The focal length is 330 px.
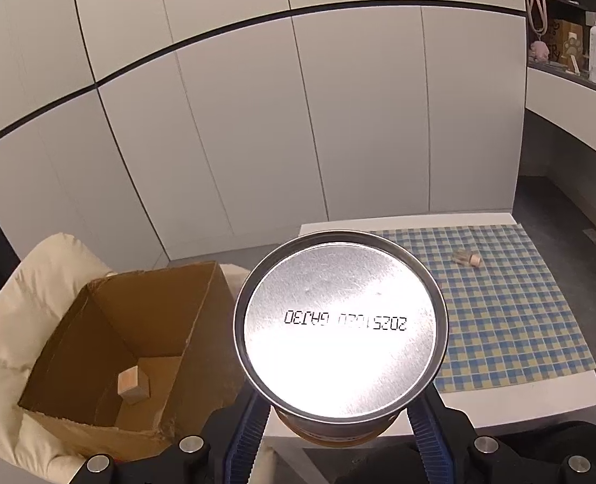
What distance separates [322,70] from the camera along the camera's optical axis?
1.144m

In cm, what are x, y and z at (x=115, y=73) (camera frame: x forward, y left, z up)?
(116.6, 81.1, 77.1)

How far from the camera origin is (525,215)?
144.1cm

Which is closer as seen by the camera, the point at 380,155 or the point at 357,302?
the point at 357,302

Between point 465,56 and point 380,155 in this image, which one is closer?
point 465,56

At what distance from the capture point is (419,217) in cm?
77.4

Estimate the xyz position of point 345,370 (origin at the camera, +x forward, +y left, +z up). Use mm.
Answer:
(73, -11, -30)

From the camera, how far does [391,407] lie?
65mm

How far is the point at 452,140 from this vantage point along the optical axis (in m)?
1.237

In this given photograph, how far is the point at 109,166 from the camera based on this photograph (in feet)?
4.313

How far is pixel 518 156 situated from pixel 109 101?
183.9 cm

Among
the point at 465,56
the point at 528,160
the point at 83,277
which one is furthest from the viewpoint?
the point at 528,160

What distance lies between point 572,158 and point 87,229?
8.247 ft

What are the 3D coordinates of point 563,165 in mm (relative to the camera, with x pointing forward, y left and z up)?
(1547, -1612, 570)

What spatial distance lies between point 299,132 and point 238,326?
1.305 meters

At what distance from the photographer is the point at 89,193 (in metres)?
1.178

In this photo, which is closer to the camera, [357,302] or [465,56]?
[357,302]

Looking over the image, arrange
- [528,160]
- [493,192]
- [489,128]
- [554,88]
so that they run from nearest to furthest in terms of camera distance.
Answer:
[554,88] < [489,128] < [493,192] < [528,160]

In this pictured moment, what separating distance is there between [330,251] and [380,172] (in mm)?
1352

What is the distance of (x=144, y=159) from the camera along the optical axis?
55.47 inches

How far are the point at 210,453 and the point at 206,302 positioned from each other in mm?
363

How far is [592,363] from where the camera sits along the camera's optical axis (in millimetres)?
352

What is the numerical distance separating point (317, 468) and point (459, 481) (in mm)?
577
